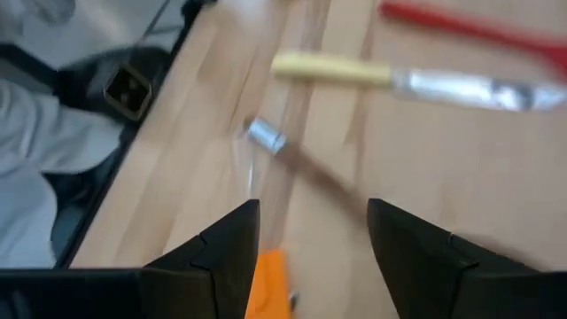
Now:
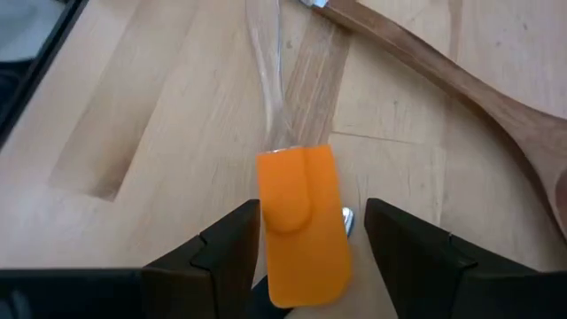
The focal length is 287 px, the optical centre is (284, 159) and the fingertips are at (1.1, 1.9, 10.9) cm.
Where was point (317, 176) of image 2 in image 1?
[272, 273]
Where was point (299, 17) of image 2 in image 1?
[264, 156]
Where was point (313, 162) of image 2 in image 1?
[269, 262]
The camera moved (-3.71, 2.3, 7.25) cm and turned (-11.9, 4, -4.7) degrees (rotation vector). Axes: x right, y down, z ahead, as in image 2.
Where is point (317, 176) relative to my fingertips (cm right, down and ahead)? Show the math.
In image 1: (272, 273)
Lens distortion: small
Corrected for the turn = (272, 273) rotated by (11.9, -4, 4.7) degrees = (247, 207)
Shift in x = 247 - 317 = -70 px
Pixels from centre = 247 - 284 = -37 px
Depth = (focal length × move right - pixels from centre × move ahead) / shift = (287 × (-3.71) - (-37) × 7.25) / (-70) = (-1064.77 - (-268.25)) / (-70) = -796.52 / (-70) = 11.4 cm
Right of the camera = (x - centre x) × depth / focal length = (317 - 284) × 11.4 / 287 = 1.3 cm
Down from the camera = (y - centre y) × depth / focal length = (176 - 159) × 11.4 / 287 = 0.7 cm
From the fingertips = (right, down, depth) - fingertips = (1.3, 0.7, 11.4) - (1.1, 1.9, 10.9) = (0.2, -1.2, 0.5) cm
Is that point where the fingertips would close? maybe
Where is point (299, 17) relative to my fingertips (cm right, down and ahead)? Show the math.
In image 1: (264, 156)
Lens distortion: small
Corrected for the turn = (264, 156) rotated by (11.9, -4, 4.7) degrees = (246, 93)
Shift in y = 93 - 17 = 76 px
Pixels from centre = 93 - 159 = -66 px
Depth = (focal length × move down - pixels from centre × move ahead) / shift = (287 × 2.3 - (-66) × 7.25) / 76 = (660.1 - (-478.5)) / 76 = 1138.6 / 76 = 15.0 cm
Right of the camera = (x - centre x) × depth / focal length = (299 - 284) × 15.0 / 287 = 0.8 cm
Down from the camera = (y - centre y) × depth / focal length = (17 - 159) × 15.0 / 287 = -7.4 cm
From the fingertips = (right, down, depth) - fingertips = (0.8, -7.4, 15.0) - (1.1, 1.9, 10.9) = (-0.3, -9.3, 4.1) cm
Is that point where the fingertips would close? no
